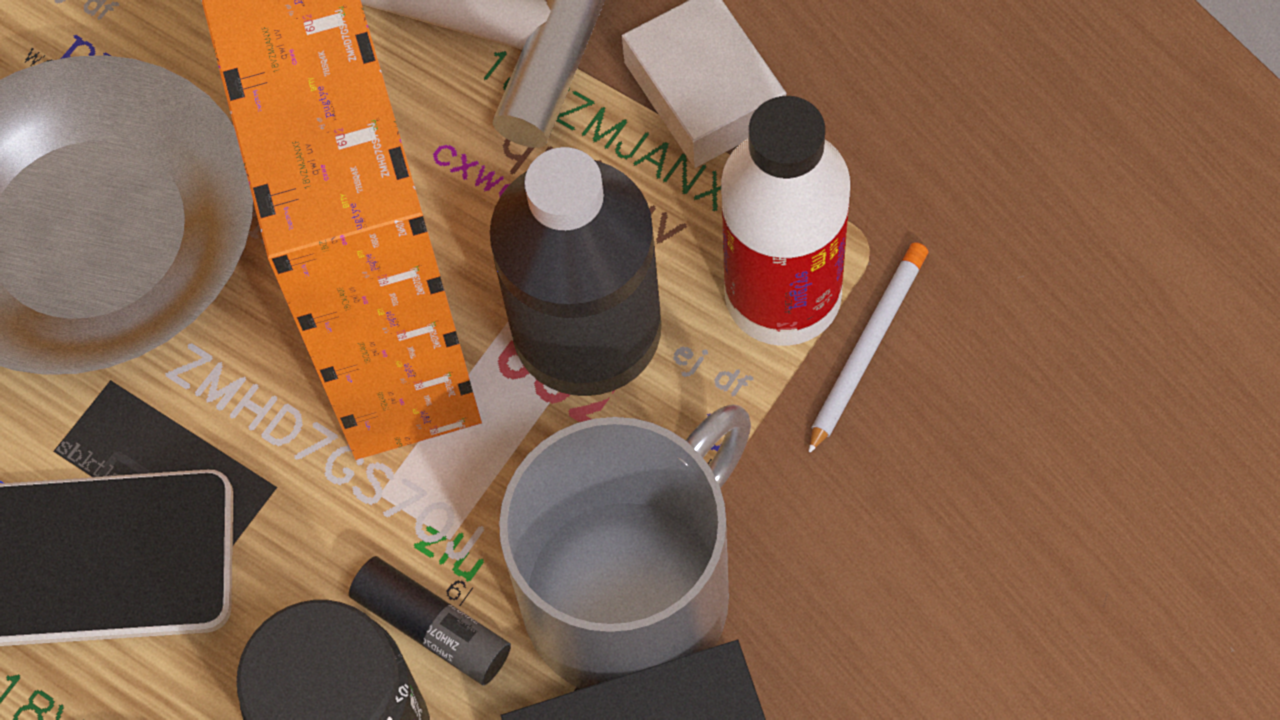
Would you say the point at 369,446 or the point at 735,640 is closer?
the point at 735,640

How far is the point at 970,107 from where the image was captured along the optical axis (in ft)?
3.61

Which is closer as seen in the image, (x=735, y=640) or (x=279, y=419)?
(x=735, y=640)

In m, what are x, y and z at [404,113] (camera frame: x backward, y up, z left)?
(-1.110, 0.115, 0.110)

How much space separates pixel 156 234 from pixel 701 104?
0.26m

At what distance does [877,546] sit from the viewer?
1018 millimetres

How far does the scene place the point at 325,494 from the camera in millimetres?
1036

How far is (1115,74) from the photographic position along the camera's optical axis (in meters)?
1.10

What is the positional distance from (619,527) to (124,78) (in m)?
0.32

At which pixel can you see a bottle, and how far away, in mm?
(577, 273), 953 mm

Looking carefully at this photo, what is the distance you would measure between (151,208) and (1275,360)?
509mm

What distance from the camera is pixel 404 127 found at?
1.11 meters

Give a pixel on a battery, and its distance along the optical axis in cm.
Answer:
(429, 620), 98.9 cm

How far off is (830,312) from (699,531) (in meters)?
0.12

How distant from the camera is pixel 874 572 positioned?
3.326 feet

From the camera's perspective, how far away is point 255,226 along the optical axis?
3.575 ft

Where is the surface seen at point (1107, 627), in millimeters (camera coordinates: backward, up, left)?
(-999, -112, -196)

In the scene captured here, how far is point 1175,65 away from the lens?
1.10 metres

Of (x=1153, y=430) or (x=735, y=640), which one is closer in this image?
(x=735, y=640)
